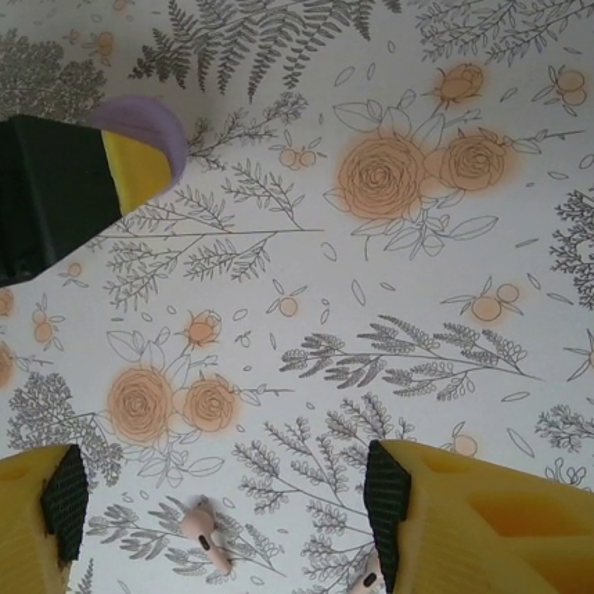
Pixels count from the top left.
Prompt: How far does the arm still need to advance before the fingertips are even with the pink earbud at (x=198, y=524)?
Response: 4.5 inches forward.

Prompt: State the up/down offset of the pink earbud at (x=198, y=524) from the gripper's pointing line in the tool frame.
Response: Jog 6.1 inches down.

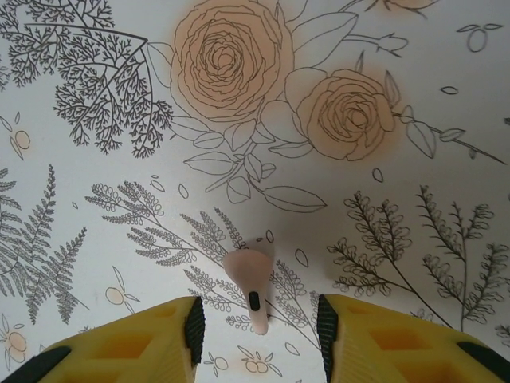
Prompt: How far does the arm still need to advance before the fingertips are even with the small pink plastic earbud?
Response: 0.5 inches forward.

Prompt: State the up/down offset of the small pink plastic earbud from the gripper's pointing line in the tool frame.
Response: Jog 0.2 inches up.

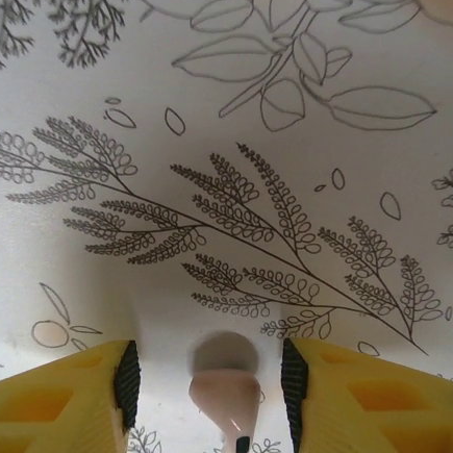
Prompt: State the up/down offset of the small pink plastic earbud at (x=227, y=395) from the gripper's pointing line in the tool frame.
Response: Jog 0.3 inches down.

